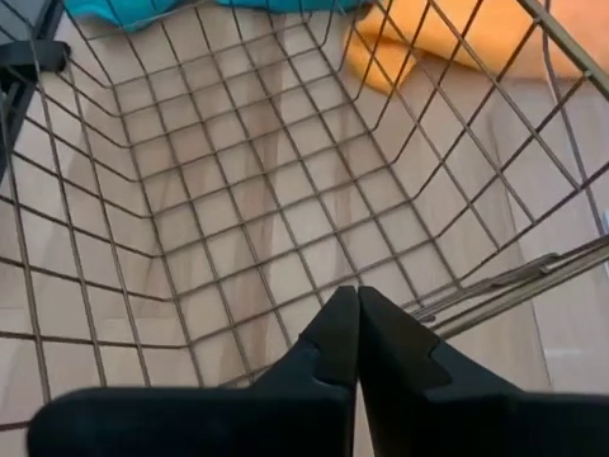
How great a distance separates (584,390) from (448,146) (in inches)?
6.26

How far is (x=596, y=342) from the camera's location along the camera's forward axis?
214mm

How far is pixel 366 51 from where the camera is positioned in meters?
0.302

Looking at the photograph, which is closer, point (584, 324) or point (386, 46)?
point (584, 324)

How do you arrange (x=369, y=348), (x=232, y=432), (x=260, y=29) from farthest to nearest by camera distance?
(x=260, y=29), (x=369, y=348), (x=232, y=432)

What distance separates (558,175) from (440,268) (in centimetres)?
10.1

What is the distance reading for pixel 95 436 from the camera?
0.036m

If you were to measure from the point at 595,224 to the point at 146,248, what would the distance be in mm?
272

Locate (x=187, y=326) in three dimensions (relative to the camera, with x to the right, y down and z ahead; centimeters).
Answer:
(-6.6, 5.5, 23.3)

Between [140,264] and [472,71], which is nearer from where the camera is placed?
[140,264]

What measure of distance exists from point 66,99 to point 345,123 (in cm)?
20.4

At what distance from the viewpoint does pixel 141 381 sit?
22.3cm

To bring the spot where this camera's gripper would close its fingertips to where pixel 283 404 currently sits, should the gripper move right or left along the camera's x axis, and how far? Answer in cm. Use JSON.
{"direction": "left", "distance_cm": 1.6}

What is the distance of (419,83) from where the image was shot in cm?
28.9

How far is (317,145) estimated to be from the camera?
0.274 metres

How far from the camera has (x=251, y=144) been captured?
27.8 centimetres

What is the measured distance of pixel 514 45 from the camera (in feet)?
0.890

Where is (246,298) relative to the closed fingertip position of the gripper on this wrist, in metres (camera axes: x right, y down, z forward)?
(-0.047, 0.021, 0.128)

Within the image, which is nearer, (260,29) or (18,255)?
(18,255)

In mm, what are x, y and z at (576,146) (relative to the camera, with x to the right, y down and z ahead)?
(178, -54, 261)

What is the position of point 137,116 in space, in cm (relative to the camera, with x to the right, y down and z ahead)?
(-11.7, -7.9, 29.3)

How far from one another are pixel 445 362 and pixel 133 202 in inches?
9.59

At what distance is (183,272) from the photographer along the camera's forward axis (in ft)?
0.804

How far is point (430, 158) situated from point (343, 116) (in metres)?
0.066

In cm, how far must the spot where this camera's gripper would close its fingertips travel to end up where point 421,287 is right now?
13.5

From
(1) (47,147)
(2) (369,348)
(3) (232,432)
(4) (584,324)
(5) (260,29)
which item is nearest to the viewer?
(3) (232,432)

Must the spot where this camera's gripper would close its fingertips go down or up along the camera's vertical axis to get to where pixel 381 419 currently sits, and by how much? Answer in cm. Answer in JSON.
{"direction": "down", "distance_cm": 1.9}
